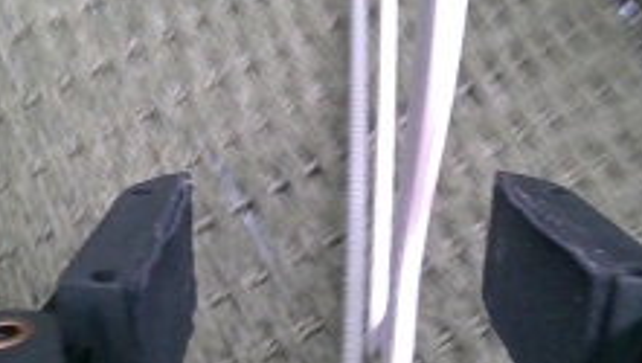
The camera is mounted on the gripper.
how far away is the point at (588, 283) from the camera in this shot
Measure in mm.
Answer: 79mm
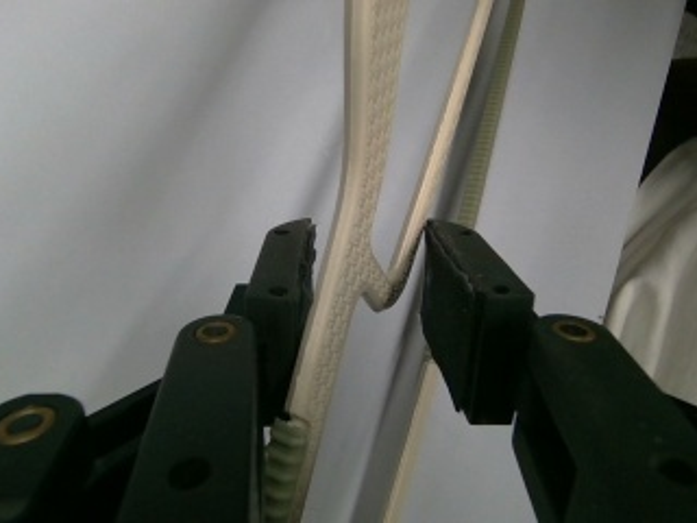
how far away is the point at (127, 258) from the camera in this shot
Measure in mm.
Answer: 133mm
